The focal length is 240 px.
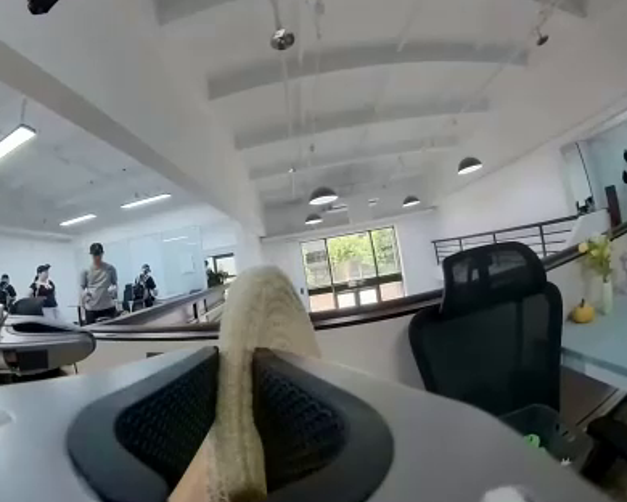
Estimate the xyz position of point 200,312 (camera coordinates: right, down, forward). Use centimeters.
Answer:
(-110.7, 64.7, 222.0)

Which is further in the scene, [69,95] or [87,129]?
[87,129]

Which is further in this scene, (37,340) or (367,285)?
(367,285)

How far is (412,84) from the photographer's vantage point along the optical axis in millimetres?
3896

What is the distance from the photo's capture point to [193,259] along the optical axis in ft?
17.18

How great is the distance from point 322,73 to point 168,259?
507.1 centimetres

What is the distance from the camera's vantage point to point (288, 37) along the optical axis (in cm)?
152.1

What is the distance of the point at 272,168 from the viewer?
5665mm

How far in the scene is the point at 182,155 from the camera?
195.3 centimetres

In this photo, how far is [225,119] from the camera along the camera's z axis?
366.1cm

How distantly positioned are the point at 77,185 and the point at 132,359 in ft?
20.07

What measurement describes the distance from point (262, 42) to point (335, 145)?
332.2 cm

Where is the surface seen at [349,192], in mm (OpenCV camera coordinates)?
(1080, -1676, 7101)

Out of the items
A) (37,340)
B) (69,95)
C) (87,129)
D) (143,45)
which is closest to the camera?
(37,340)

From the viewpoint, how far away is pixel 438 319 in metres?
0.71

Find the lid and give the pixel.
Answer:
(253, 312)

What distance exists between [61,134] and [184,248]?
3606mm

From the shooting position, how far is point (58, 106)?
2.200 feet
